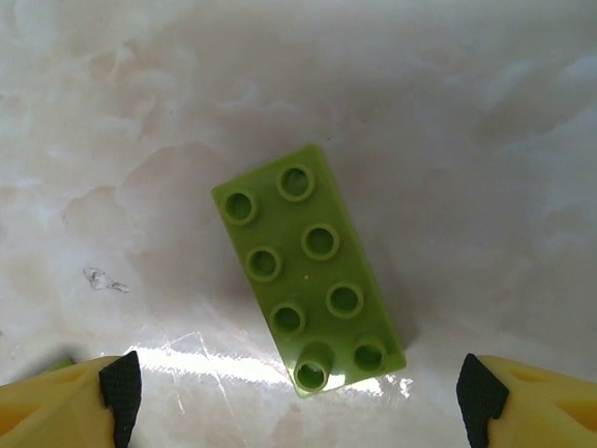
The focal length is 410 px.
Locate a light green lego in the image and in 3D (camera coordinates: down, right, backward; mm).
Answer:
(310, 270), at (12, 3, -106)

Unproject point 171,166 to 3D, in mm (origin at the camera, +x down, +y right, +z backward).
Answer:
(-17, -38, -122)

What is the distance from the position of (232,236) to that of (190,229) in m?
0.020

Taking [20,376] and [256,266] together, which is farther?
[20,376]

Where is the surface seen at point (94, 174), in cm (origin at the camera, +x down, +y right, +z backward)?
(-1.6, -6.4, -12.7)

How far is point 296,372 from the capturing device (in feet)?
0.349

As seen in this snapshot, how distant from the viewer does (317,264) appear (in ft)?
0.346

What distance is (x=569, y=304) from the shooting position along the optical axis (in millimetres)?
106

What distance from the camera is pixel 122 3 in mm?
118

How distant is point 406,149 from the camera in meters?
0.109

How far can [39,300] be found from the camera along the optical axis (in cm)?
13.7

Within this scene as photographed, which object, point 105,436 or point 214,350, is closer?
point 105,436

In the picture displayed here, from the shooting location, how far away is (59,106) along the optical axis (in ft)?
0.415

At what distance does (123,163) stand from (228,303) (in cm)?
5.4

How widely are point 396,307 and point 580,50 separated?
79mm

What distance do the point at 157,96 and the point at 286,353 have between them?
0.083 meters

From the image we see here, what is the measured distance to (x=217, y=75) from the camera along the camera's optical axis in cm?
11.6

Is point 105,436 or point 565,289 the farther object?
point 565,289
